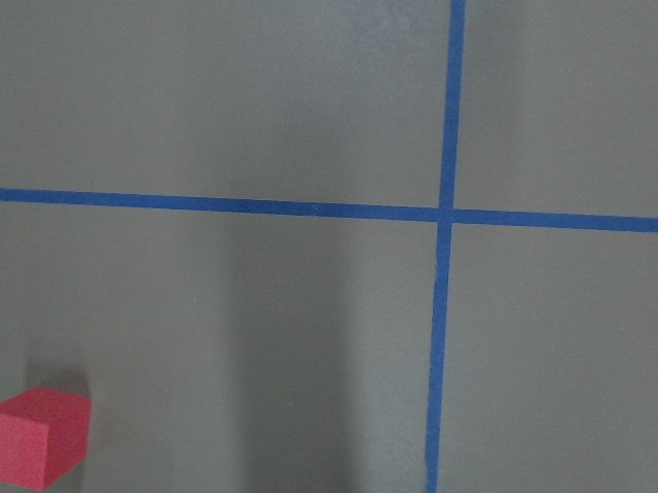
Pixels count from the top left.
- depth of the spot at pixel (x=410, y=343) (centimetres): 35.2
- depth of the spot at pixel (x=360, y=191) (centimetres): 35.0
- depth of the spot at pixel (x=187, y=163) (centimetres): 36.6
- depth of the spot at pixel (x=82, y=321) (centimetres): 38.4
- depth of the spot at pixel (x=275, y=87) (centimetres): 35.3
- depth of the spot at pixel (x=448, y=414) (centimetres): 35.1
